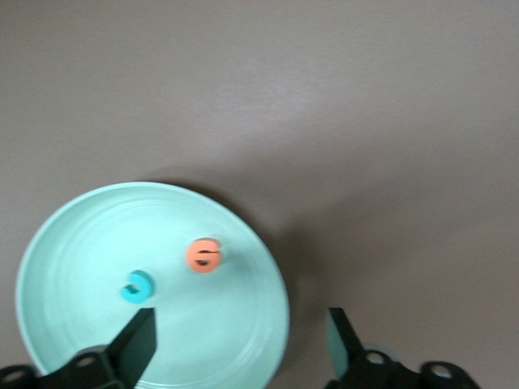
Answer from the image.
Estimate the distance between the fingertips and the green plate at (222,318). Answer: approx 3.4 in
